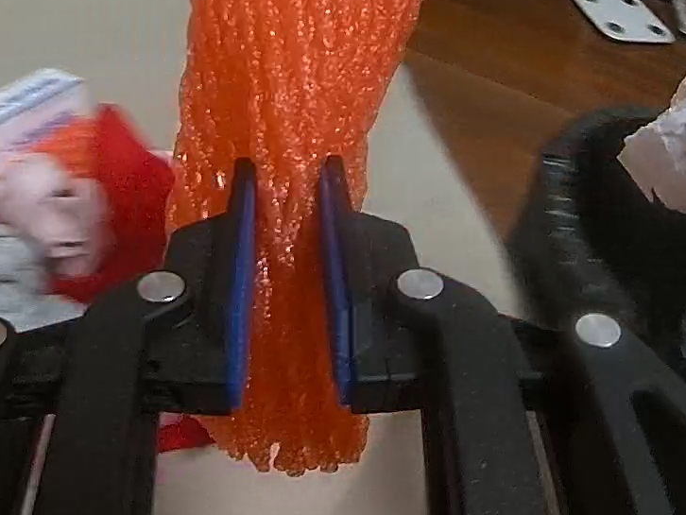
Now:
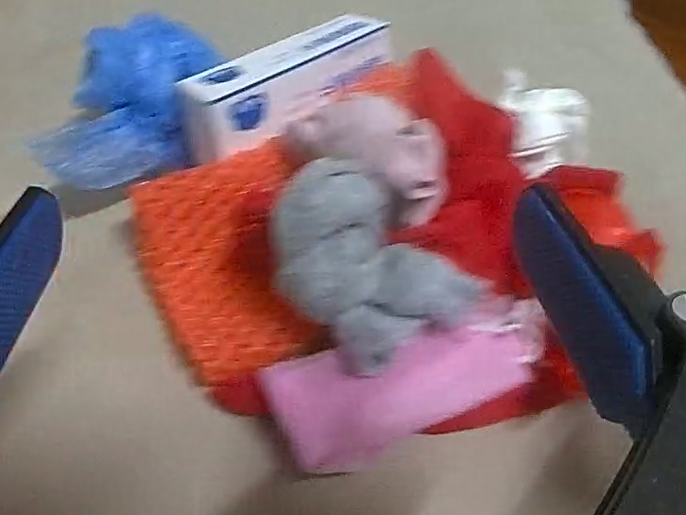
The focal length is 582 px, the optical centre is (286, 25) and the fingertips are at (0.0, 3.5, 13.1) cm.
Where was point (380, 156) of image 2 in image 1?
[32, 218]
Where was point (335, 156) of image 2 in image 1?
out of view
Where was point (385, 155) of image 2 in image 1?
[36, 217]
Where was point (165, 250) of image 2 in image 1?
out of view
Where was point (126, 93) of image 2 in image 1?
out of view
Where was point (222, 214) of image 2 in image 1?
out of view
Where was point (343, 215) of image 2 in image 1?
out of view
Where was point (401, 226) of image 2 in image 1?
[58, 278]
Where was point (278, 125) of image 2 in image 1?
out of view
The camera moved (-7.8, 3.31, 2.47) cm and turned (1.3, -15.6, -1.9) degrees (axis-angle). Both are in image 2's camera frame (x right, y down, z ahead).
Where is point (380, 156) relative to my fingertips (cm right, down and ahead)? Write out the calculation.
Same point in image 1: (32, 218)
Lens distortion: too large to triangulate
Depth ≈ 20.0 cm
Right of the camera = (x - centre x) * depth / focal length = (380 - 286) * 20.0 / 582 = 3.2 cm
Down from the camera = (y - centre y) * depth / focal length = (156 - 25) * 20.0 / 582 = 4.5 cm
From the fingertips = (right, down, depth) - fingertips = (3.2, 4.5, 20.0) - (0.0, 3.5, 13.1) = (3.2, 1.0, 6.9) cm
Is that point where the fingertips would close? no
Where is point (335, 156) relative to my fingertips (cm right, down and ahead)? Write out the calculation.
Same point in image 1: out of view, so can't triangulate
Depth ≈ 20.9 cm
Right of the camera = (x - centre x) * depth / focal length = (335 - 286) * 20.9 / 582 = 1.8 cm
Down from the camera = (y - centre y) * depth / focal length = (156 - 25) * 20.9 / 582 = 4.7 cm
From the fingertips = (right, down, depth) - fingertips = (1.8, 4.7, 20.9) - (0.0, 3.5, 13.1) = (1.8, 1.2, 7.8) cm
Is that point where the fingertips would close? no
